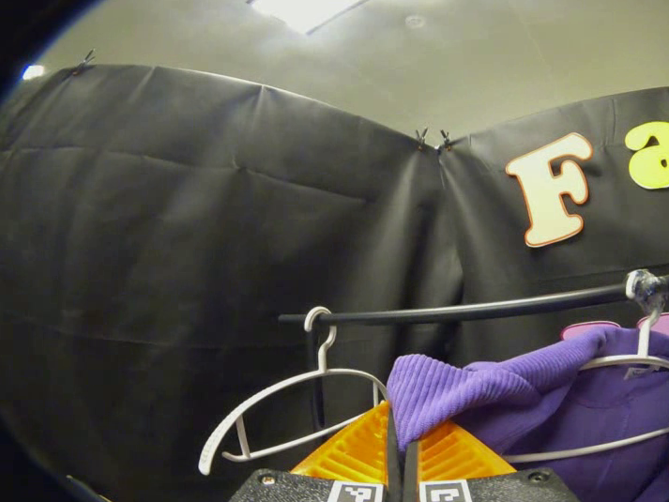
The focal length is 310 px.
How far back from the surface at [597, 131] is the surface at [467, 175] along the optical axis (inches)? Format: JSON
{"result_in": 14.7}
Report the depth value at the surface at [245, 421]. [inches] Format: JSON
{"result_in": 19.0}
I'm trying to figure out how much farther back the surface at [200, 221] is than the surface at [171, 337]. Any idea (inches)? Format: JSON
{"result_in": 3.2}
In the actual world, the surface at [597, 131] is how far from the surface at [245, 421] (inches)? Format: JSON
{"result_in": 45.7}
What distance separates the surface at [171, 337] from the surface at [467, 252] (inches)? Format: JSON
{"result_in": 31.6}
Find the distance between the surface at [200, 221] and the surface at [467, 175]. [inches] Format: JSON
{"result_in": 31.7}
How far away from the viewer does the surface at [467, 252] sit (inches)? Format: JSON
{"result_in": 32.6}
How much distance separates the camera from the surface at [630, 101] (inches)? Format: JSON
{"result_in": 16.4}
